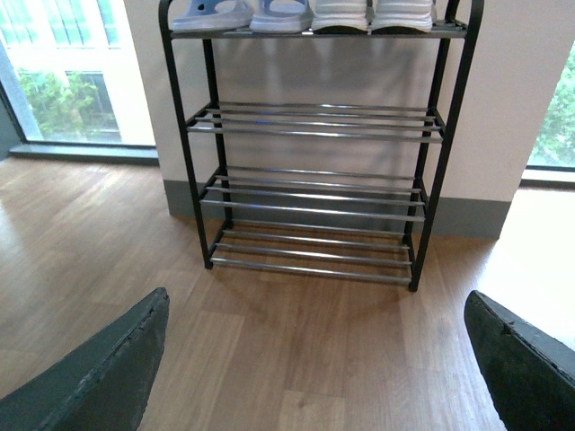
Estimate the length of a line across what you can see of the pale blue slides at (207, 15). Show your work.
True size ≈ 12.5 cm
Edges: (181, 15), (252, 15)
Size in the image = 252 - 181 = 71 px
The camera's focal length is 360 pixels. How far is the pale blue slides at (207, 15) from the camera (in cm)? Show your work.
Distance = focal length × true size / size in the image = 360 × 12.5 / 71 = 63.4 cm
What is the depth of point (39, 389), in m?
0.063
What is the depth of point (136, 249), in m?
1.041
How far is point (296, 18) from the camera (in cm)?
58.5
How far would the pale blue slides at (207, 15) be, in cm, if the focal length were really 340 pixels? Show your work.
Distance = focal length × true size / size in the image = 340 × 12.5 / 71 = 59.9 cm
